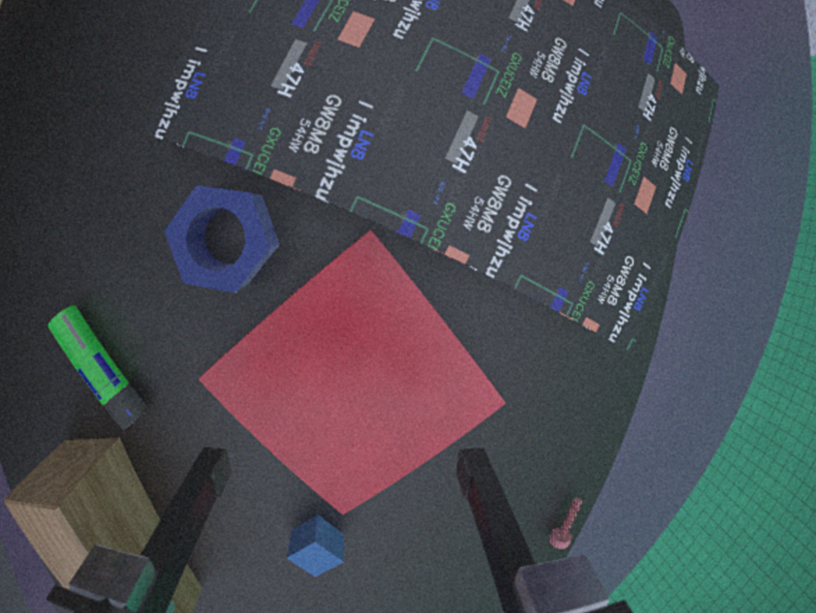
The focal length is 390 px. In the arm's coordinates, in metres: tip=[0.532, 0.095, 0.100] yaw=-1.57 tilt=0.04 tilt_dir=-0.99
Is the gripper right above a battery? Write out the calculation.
Battery: pixel (96, 367)
Going straight down, the gripper lands at: (343, 411)
Gap right in the image ≈ -0.118 m
Gap up in the image ≈ 0.025 m
Image right, in the arm's axes = (cos(yaw), sin(yaw)) = (cos(-1.57), sin(-1.57)) = (0.001, -1.000)
Image up, in the arm's axes = (-sin(yaw), cos(yaw)) = (1.000, 0.001)
Move = gap right × image right + gap up × image up = -0.118 × (0.001, -1.000) + 0.025 × (1.000, 0.001) = (0.025, 0.118) m
Target = tip + move = (0.532, 0.095) + (0.025, 0.118) = (0.557, 0.213) m
Length of the move = √(0.025² + 0.118²) = 0.121 m
Lined up (within 0.02 m)? 0.121 ≥ 0.02, so no
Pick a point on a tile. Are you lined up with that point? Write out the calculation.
Tile: pixel (354, 379)
Going straight down, the gripper lands at: (343, 411)
Gap right in the image ≈ 0.006 m
Gap up in the image ≈ 0.016 m
Image right, in the arm's axes = (cos(yaw), sin(yaw)) = (cos(-1.57), sin(-1.57)) = (0.001, -1.000)
Image up, in the arm's axes = (-sin(yaw), cos(yaw)) = (1.000, 0.001)
Move = gap right × image right + gap up × image up = 0.006 × (0.001, -1.000) + 0.016 × (1.000, 0.001) = (0.016, -0.006) m
Target = tip + move = (0.532, 0.095) + (0.016, -0.006) = (0.548, 0.089) m
Length of the move = √(0.016² + (-0.006)²) = 0.017 m
Lined up (within 0.02 m)? 0.017 < 0.02, so yes
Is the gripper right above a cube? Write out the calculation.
Cube: pixel (316, 546)
Going straight down, the gripper lands at: (343, 411)
Gap right in the image ≈ -0.016 m
Gap up in the image ≈ -0.073 m
Image right, in the arm's axes = (cos(yaw), sin(yaw)) = (cos(-1.57), sin(-1.57)) = (0.001, -1.000)
Image up, in the arm's axes = (-sin(yaw), cos(yaw)) = (1.000, 0.001)
Move = gap right × image right + gap up × image up = -0.016 × (0.001, -1.000) + (-0.073) × (1.000, 0.001) = (-0.073, 0.016) m
Target = tip + move = (0.532, 0.095) + (-0.073, 0.016) = (0.459, 0.111) m
Length of the move = √((-0.073)² + 0.016²) = 0.075 m
Lined up (within 0.02 m)? 0.075 ≥ 0.02, so no
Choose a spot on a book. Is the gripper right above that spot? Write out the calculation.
Book: pixel (458, 107)
Going straight down, the gripper lands at: (343, 411)
Gap right in the image ≈ 0.046 m
Gap up in the image ≈ 0.129 m
Image right, in the arm's axes = (cos(yaw), sin(yaw)) = (cos(-1.57), sin(-1.57)) = (0.001, -1.000)
Image up, in the arm's axes = (-sin(yaw), cos(yaw)) = (1.000, 0.001)
Move = gap right × image right + gap up × image up = 0.046 × (0.001, -1.000) + 0.129 × (1.000, 0.001) = (0.129, -0.046) m
Target = tip + move = (0.532, 0.095) + (0.129, -0.046) = (0.661, 0.049) m
Length of the move = √(0.129² + (-0.046)²) = 0.137 m
Lined up (within 0.02 m)? 0.137 ≥ 0.02, so no
